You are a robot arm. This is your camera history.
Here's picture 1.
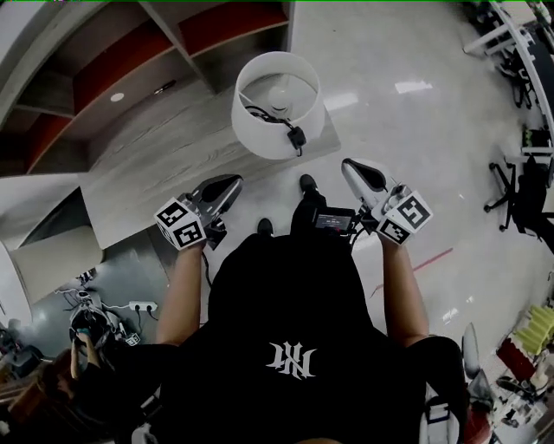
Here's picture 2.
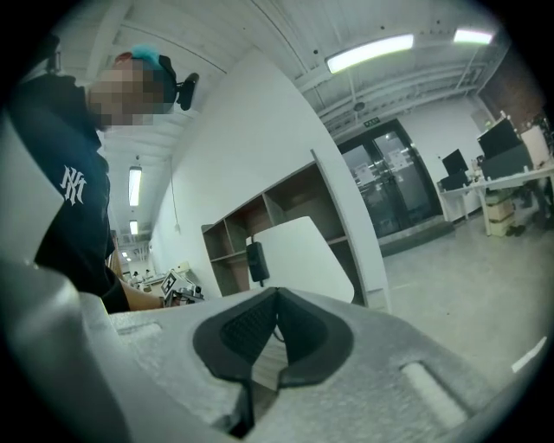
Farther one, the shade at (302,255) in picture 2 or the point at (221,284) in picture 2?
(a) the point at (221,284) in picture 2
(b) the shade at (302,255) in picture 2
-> (a)
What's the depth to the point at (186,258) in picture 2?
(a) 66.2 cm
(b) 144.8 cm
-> (b)
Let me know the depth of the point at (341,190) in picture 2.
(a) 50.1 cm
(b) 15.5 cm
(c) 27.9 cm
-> (a)
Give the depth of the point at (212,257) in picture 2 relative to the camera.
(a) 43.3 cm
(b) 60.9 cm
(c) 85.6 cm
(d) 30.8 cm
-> (c)
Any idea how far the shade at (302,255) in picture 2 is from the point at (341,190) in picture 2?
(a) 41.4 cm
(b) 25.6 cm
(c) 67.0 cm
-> (a)
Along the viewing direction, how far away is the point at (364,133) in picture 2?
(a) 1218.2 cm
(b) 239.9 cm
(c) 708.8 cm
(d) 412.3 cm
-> (b)
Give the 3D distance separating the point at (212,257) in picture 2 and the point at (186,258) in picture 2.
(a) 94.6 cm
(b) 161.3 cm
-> (a)
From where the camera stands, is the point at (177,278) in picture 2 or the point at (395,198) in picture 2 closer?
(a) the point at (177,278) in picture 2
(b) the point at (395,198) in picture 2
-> (a)
